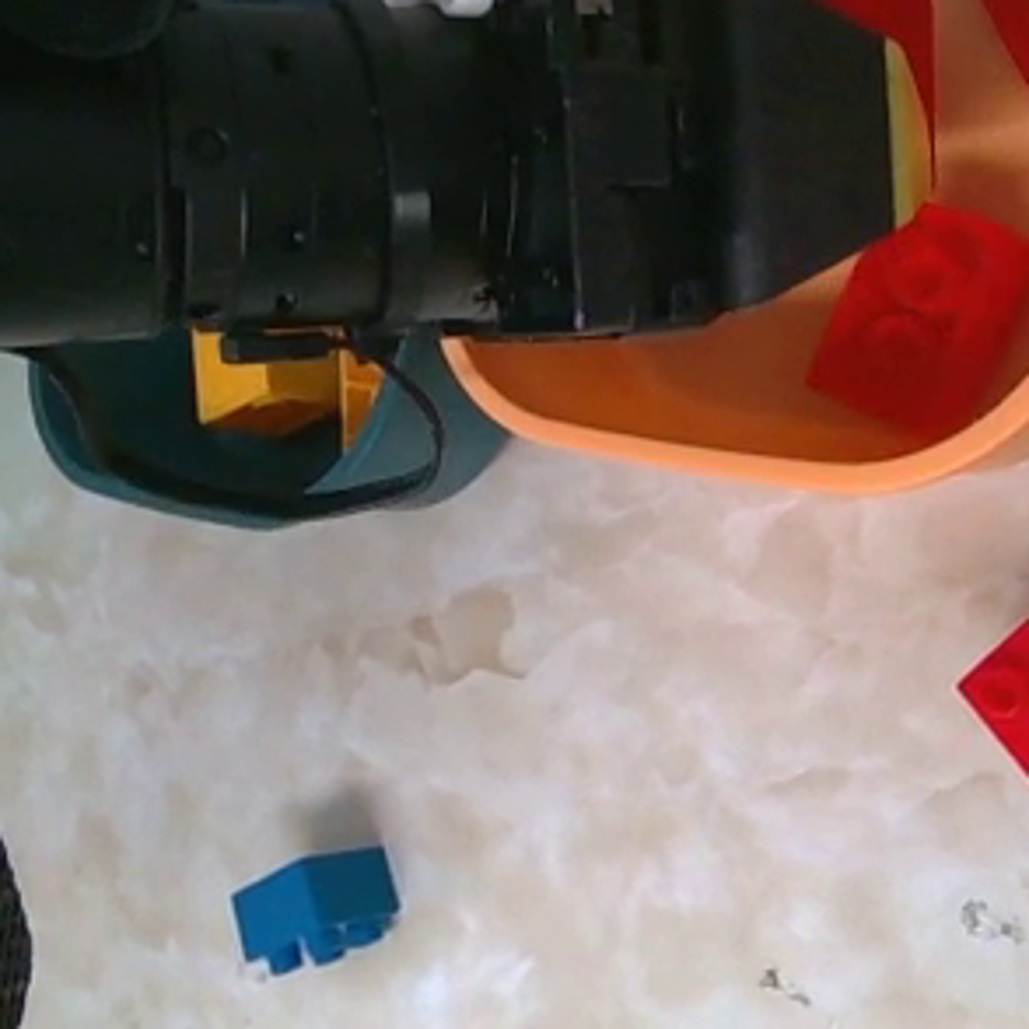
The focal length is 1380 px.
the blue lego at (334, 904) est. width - 3.0 centimeters
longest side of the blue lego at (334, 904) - 4.3 centimeters
